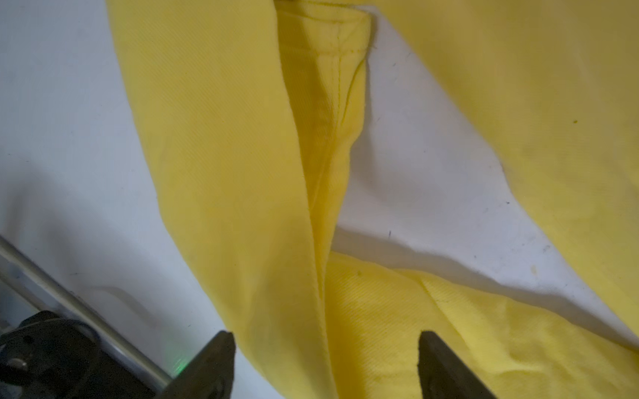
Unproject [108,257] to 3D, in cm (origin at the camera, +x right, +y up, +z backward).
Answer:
(-13.4, -3.5, -16.2)

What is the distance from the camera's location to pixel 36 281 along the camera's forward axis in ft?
0.544

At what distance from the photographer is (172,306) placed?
16.4cm

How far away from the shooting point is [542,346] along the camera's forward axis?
139 millimetres

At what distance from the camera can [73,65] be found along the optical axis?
0.144 metres

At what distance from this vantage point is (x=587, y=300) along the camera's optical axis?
0.461 ft

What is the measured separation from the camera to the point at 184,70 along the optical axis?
11.1 centimetres

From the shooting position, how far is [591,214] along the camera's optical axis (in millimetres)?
127

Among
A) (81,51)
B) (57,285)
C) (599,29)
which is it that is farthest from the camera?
(57,285)

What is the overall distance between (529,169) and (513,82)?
0.140ft

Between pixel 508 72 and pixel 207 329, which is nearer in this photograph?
pixel 508 72

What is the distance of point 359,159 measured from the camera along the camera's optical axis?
0.458ft

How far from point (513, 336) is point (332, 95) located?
164 millimetres

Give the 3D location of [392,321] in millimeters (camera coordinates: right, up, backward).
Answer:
(40, -63, -135)

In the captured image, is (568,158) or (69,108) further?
(69,108)

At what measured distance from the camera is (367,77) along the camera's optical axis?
5.19 inches

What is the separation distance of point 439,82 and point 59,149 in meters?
0.219

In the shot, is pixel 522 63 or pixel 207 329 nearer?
pixel 522 63

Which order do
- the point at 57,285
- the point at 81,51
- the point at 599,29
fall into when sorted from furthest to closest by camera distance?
the point at 57,285
the point at 81,51
the point at 599,29

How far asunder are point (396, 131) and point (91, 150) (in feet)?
0.581

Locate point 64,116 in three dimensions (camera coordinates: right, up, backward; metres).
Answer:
(-0.147, 0.045, -0.149)

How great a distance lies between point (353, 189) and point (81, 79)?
0.163 m

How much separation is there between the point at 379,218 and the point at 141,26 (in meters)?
0.139
